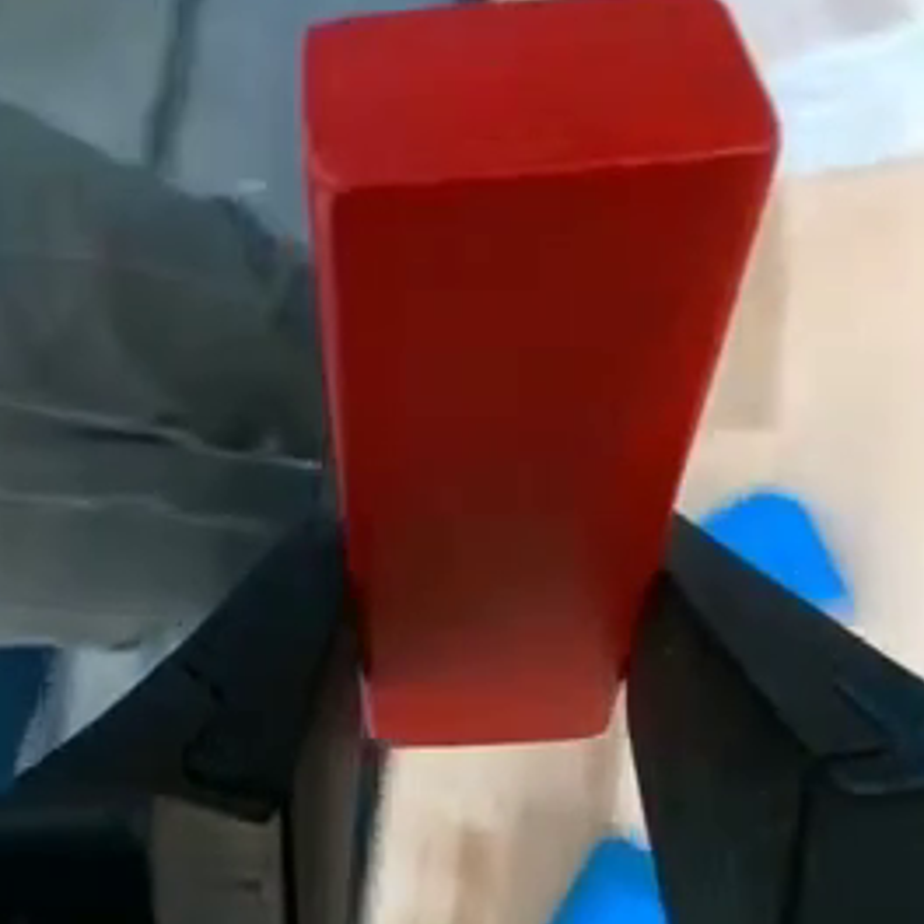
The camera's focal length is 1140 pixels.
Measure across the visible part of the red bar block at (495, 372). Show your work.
Real size: about 2.4 cm
Endpoints: (329, 386), (717, 354)
Apparent size = sqrt((717 - 329)^2 + (386 - 354)^2) = 389 px
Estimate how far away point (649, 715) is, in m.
0.086
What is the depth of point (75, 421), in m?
0.794
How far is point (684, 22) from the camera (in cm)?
6.4
